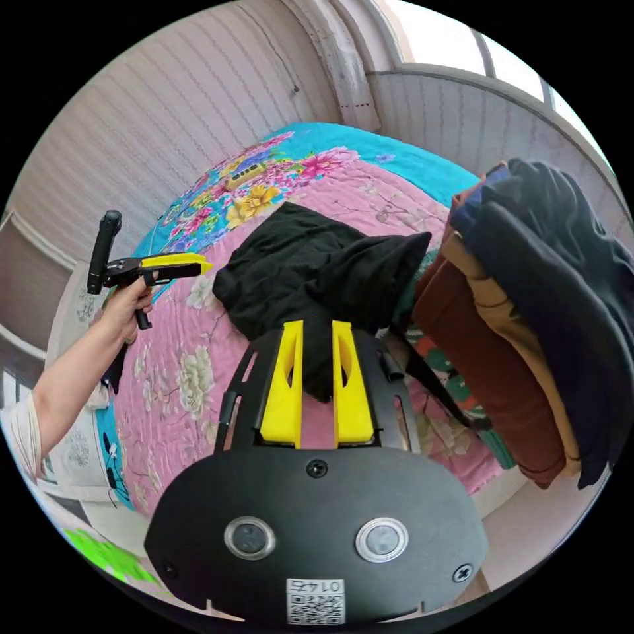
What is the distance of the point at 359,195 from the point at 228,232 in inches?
19.84

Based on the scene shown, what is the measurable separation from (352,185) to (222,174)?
1.134 meters

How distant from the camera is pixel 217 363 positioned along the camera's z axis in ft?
1.438

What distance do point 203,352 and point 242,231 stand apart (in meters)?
0.441

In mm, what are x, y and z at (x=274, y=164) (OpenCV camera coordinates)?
(-234, -832, 748)

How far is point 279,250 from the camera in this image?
0.491 meters

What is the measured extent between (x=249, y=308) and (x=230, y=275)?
0.153 m

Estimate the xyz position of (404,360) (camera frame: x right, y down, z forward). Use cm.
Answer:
(15.3, 6.6, 30.4)

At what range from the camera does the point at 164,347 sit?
541 millimetres

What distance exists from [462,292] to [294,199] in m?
0.636

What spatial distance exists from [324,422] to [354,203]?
0.569 metres

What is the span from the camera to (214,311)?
1.622ft

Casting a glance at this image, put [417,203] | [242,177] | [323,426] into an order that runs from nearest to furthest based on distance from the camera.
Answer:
[323,426] < [417,203] < [242,177]

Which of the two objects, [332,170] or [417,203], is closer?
[417,203]

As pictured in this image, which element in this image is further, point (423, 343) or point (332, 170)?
point (332, 170)

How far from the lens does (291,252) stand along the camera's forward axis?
47.0 cm

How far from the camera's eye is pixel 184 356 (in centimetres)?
48.9

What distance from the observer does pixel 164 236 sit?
918 millimetres

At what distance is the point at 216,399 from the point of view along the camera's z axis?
40.1 cm

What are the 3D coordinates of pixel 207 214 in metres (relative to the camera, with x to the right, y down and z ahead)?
(-0.580, -0.563, 0.767)

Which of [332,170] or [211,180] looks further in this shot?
[211,180]

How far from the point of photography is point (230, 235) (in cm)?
61.3

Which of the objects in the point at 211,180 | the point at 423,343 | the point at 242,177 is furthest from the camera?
the point at 211,180
